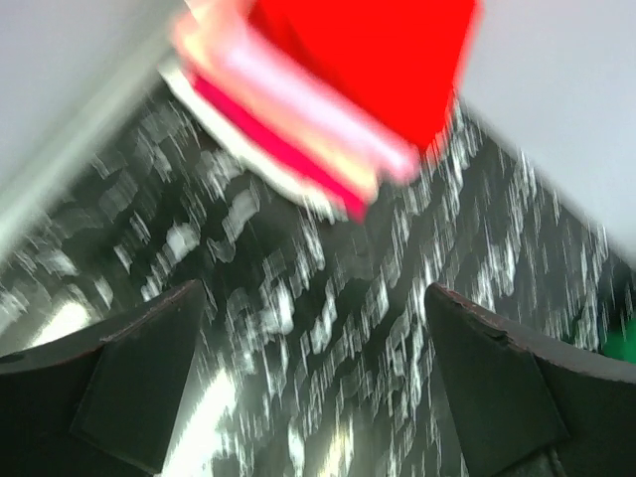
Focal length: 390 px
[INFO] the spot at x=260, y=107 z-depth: 0.38 m
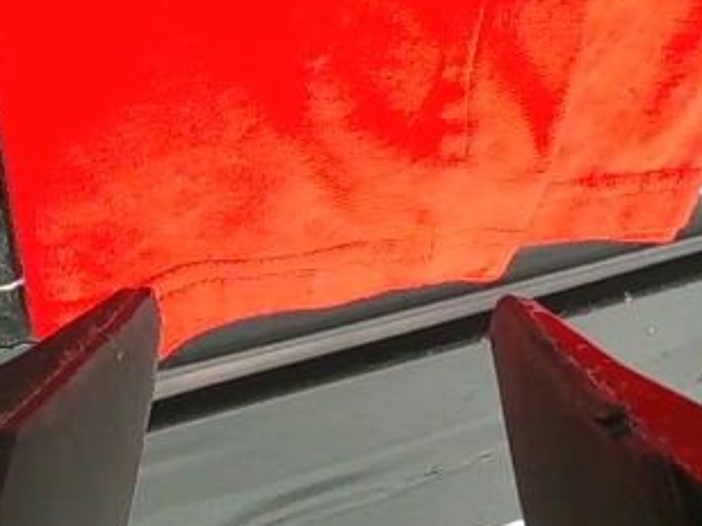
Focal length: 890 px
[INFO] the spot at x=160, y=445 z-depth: 0.26 m
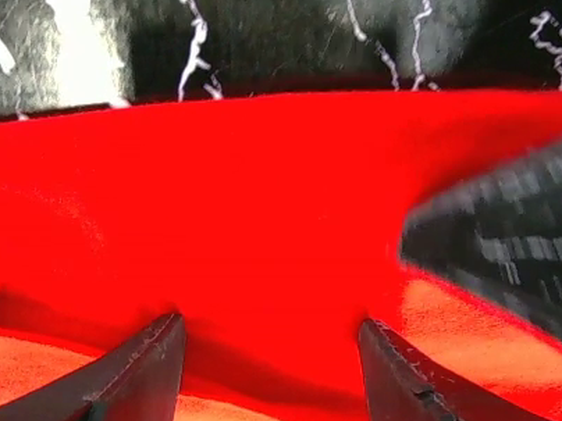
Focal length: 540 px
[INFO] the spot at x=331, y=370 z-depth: 0.15 m
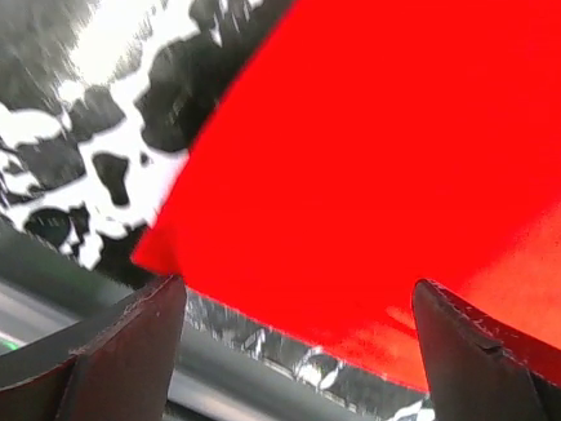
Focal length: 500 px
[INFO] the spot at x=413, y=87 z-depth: 0.13 m
